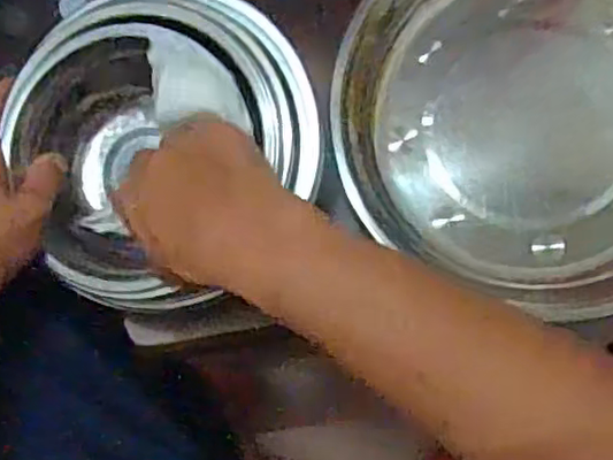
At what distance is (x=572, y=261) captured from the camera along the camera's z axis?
20.53 inches

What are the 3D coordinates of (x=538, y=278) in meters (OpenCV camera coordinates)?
(0.154, 0.036, 0.522)

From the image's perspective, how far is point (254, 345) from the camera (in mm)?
455

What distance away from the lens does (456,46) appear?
1.808 ft

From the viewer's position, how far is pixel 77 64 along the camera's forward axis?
17.81 inches

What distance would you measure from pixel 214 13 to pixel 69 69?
0.093 meters

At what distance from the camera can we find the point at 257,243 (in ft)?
1.118

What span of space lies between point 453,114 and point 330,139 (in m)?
0.099

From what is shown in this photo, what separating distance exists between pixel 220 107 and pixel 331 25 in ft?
0.560

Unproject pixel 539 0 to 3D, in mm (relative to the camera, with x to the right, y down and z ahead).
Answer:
(153, -149, 545)

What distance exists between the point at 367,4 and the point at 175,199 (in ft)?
0.691

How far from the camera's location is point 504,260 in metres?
0.527

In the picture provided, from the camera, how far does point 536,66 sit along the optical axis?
556 millimetres

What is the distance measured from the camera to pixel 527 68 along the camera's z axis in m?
0.557

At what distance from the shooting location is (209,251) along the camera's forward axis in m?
0.351

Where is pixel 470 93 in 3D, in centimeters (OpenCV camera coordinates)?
(11.2, -9.1, 55.4)
